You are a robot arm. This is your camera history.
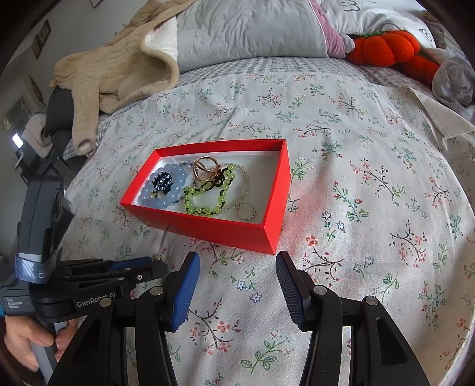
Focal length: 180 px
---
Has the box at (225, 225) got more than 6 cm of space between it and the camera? Yes.
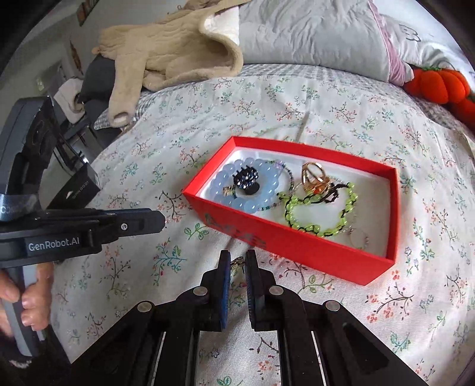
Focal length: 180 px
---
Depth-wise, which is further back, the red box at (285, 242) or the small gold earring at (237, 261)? The small gold earring.
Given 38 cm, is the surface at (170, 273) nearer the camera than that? Yes.
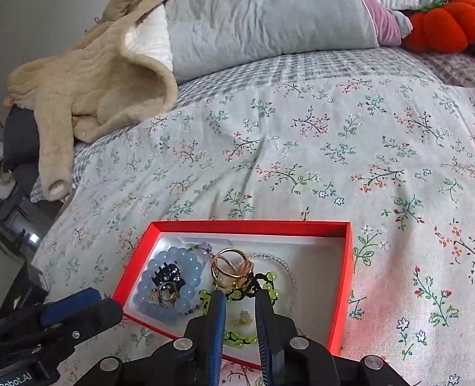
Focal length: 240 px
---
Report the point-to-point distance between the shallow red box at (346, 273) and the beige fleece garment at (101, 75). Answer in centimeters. 102.5 cm.
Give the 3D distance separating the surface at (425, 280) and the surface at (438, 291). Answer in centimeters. 1.5 cm.
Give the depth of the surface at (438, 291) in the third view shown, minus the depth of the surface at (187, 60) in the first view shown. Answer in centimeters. -40.4 cm.
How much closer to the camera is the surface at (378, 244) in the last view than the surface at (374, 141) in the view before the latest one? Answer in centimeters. 6.1 cm.
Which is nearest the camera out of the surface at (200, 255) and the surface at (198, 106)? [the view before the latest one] The surface at (200, 255).
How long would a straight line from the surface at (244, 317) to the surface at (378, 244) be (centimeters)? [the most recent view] 12.5 cm.
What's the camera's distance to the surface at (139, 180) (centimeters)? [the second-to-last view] 28.1 cm.
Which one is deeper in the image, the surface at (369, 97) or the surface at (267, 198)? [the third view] The surface at (369, 97).
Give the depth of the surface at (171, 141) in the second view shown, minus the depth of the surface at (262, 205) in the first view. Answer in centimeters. 17.7 cm.
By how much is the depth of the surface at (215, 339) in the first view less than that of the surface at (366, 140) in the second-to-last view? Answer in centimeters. 10.7 cm.
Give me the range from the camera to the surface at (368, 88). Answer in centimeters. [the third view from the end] 26.5 cm.
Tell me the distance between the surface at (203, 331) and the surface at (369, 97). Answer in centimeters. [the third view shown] 36.3 cm.
